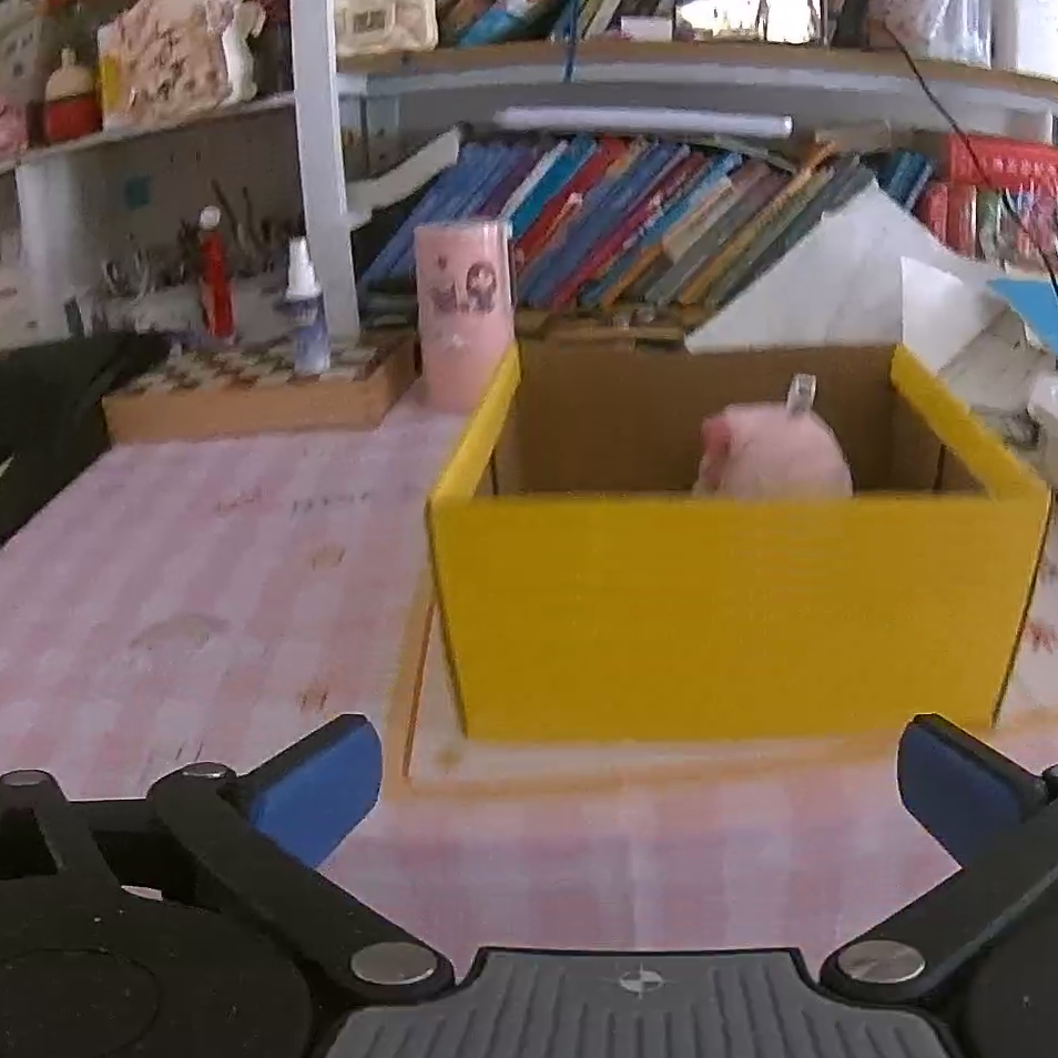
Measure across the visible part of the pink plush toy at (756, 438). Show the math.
True size ≈ 6.9 cm
Opposite edges: (700, 438), (836, 438)
Size in pixels = 836 − 700 = 136 px
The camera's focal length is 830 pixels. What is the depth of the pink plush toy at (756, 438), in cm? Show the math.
Distance = focal length × true size / size in pixels = 830 × 6.9 / 136 = 42.1 cm
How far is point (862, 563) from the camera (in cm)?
29.8
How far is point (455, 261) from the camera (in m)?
0.646
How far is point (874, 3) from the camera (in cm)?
71.5
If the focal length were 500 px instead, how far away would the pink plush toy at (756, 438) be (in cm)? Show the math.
Distance = focal length × true size / size in pixels = 500 × 6.9 / 136 = 25.4 cm
